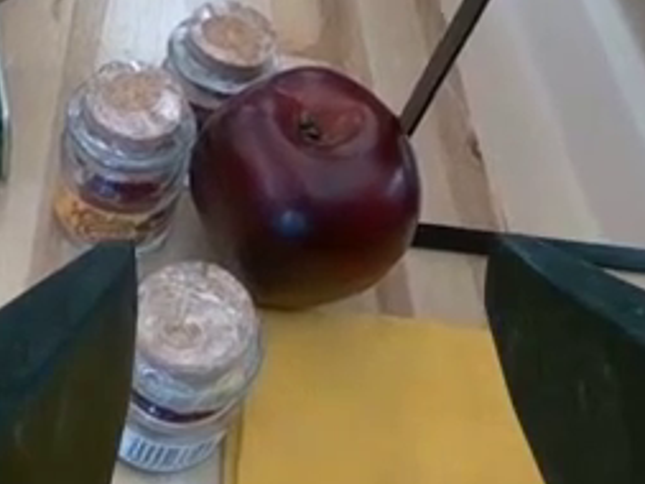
the dark red apple depth estimate ... 23 centimetres
the small cork-topped jar seen at 126,143 camera depth ... 24 centimetres
the dark red apple width (real) ... 6 centimetres
est. distance the small cork-topped jar seen at 126,143 to the dark red apple seen at 302,156 ... 5 centimetres
